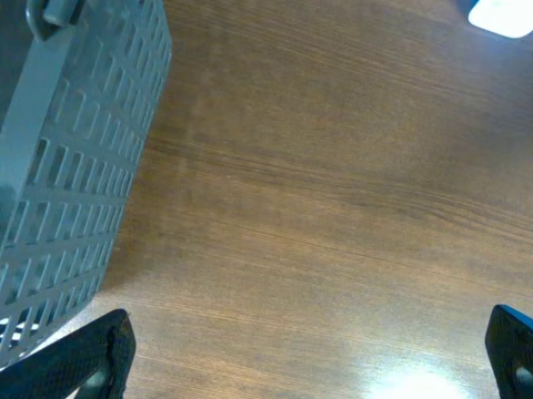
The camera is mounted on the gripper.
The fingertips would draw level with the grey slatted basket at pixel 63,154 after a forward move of 15.3 centimeters.
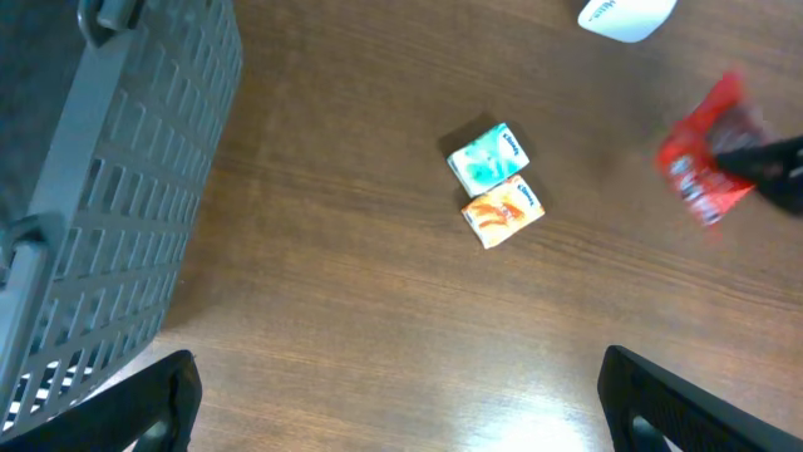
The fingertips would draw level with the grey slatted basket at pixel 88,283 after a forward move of 12.5 centimeters.
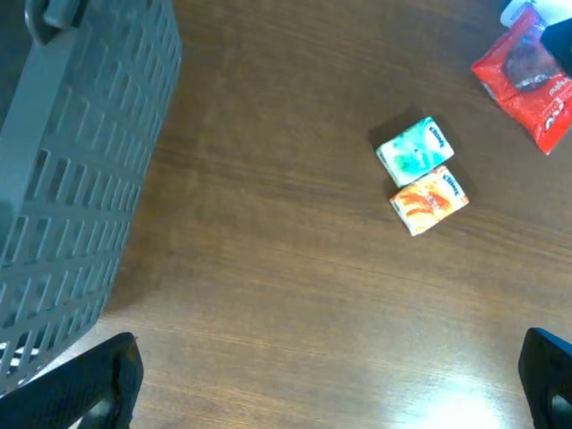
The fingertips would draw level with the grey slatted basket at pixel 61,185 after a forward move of 15.1 centimeters.
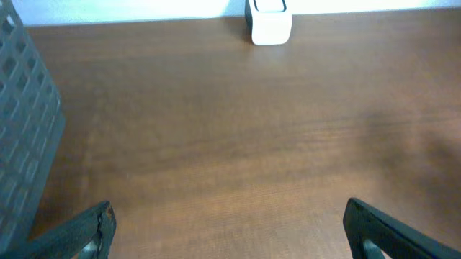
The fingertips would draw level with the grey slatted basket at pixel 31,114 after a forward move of 18.8 centimeters.
